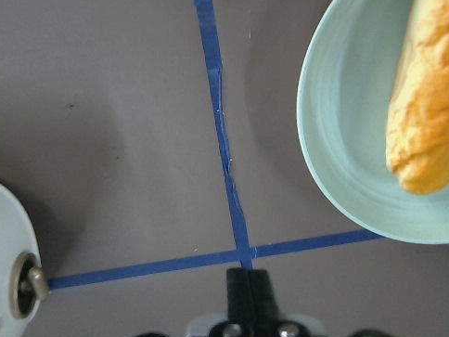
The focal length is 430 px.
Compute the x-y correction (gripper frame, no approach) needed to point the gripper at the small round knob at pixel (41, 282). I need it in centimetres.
Left by 11.6 cm, down by 3.8 cm
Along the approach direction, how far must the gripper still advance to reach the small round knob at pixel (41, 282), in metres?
0.093 m
